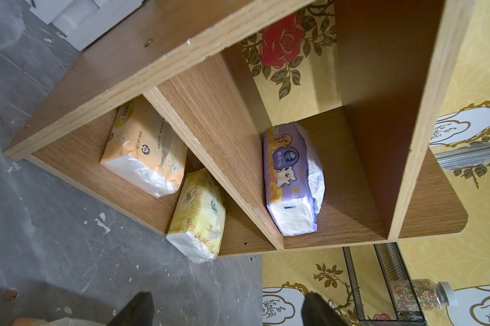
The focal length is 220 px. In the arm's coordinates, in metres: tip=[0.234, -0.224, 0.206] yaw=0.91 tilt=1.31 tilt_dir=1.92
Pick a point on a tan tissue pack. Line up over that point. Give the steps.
Tan tissue pack: pixel (144, 154)
Where the gripper would land: (4, 305)
Error right in the image ≈ 0.046 m
Error up in the image ≈ 0.146 m
Image right, in the arm's axes = (cos(yaw), sin(yaw)) = (cos(0.91), sin(0.91)) = (0.614, 0.790)
Image up, in the arm's axes = (-sin(yaw), cos(yaw)) = (-0.790, 0.614)
Move = error right × image right + error up × image up = 0.046 × (0.614, 0.790) + 0.146 × (-0.790, 0.614) = (-0.087, 0.126) m
Goal = tip + move = (0.234, -0.224) + (-0.087, 0.126) = (0.147, -0.098) m
Length of the move = √((-0.087)² + 0.126²) = 0.153 m
Lined up before the move (within 0.02 m)? 0.153 ≥ 0.02, so no
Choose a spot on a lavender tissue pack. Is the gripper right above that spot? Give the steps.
Lavender tissue pack: pixel (292, 163)
Where the gripper would land: (4, 305)
Error right in the image ≈ 0.167 m
Error up in the image ≈ 0.160 m
Image right, in the arm's axes = (cos(yaw), sin(yaw)) = (cos(0.91), sin(0.91)) = (0.614, 0.790)
Image up, in the arm's axes = (-sin(yaw), cos(yaw)) = (-0.790, 0.614)
Move = error right × image right + error up × image up = 0.167 × (0.614, 0.790) + 0.160 × (-0.790, 0.614) = (-0.024, 0.230) m
Goal = tip + move = (0.234, -0.224) + (-0.024, 0.230) = (0.210, 0.006) m
Length of the move = √((-0.024)² + 0.230²) = 0.231 m
Lined up (within 0.02 m)? 0.231 ≥ 0.02, so no
